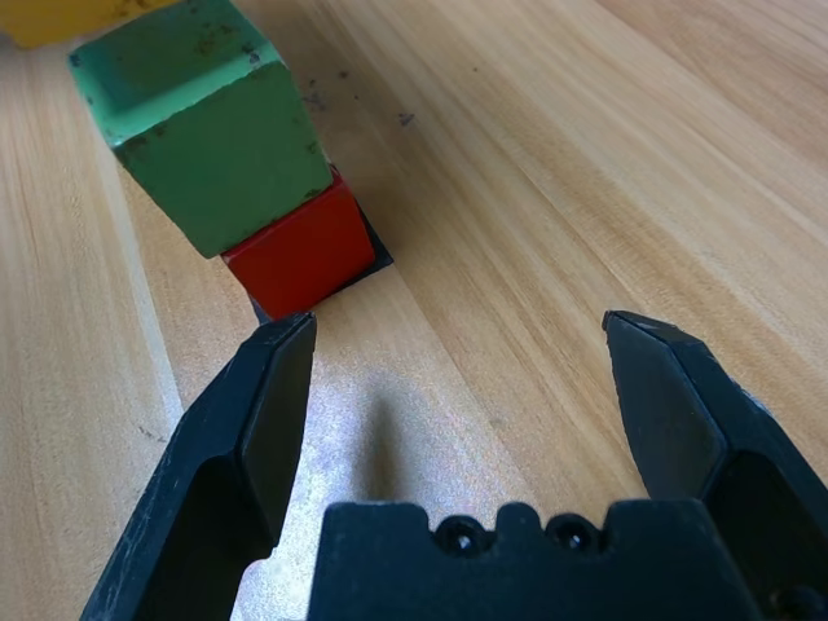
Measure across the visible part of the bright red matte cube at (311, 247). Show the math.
Actual size ≈ 4.1 cm
Opposite edges: (252, 296), (360, 209)
Size in the image = √((360 − 252)² + (296 − 209)²) = 139 px
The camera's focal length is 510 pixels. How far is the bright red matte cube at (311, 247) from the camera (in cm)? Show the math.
Distance from the camera = focal length × actual size ÷ size in the image = 510 × 4.1 ÷ 139 = 15.0 cm
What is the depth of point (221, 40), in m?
0.114
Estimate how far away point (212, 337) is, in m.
0.169
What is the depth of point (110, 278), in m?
0.187
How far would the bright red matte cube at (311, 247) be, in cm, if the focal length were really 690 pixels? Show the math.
Distance from the camera = focal length × actual size ÷ size in the image = 690 × 4.1 ÷ 139 = 20.4 cm
